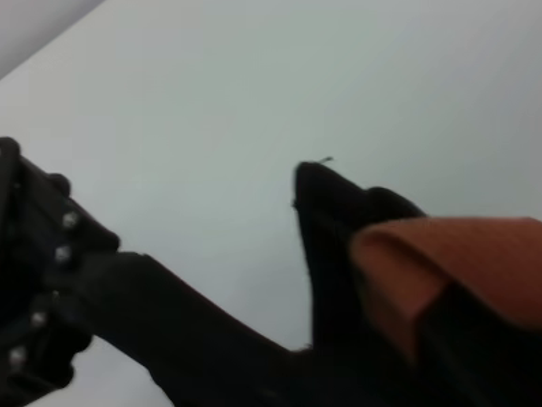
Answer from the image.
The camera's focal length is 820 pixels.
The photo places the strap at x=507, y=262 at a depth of 178 millimeters.
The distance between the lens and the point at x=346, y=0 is 595 millimeters.
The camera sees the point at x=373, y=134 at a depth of 507 millimeters.
